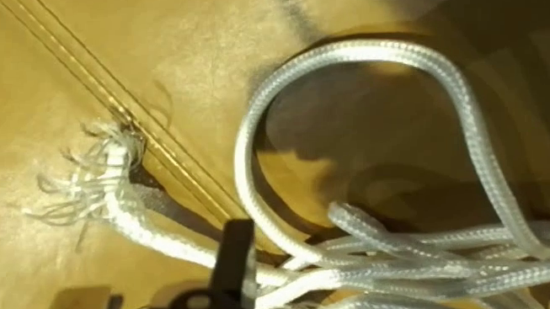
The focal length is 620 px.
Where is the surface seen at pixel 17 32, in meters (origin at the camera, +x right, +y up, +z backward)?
(-0.097, 0.046, -0.242)

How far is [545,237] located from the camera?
8.02 inches

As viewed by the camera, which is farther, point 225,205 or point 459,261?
point 225,205

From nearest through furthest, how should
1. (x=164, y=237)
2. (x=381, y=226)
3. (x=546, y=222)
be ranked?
(x=546, y=222), (x=381, y=226), (x=164, y=237)

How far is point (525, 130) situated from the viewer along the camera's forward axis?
0.199 metres

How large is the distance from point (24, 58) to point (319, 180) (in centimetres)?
12.2

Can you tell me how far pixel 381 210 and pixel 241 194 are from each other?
0.053m

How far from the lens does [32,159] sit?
26.0 centimetres

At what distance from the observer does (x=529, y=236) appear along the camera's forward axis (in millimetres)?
201

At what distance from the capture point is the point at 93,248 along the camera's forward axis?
0.881 feet

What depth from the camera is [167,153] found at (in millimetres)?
244

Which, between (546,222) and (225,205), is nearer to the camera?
(546,222)

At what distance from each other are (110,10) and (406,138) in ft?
0.378

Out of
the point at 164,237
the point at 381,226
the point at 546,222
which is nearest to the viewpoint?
the point at 546,222

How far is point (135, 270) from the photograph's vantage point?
10.51 inches

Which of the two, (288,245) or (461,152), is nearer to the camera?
(461,152)

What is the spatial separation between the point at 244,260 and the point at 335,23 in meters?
0.102

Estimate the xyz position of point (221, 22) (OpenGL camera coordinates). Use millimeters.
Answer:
(-18, 46, -218)

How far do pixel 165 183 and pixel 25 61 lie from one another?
0.070 metres

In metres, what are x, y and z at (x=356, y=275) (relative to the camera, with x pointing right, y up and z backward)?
(0.030, -0.045, -0.226)

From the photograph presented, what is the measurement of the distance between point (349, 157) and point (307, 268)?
4.9 centimetres

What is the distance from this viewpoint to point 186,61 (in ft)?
0.745

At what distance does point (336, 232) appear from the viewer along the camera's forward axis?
0.774ft
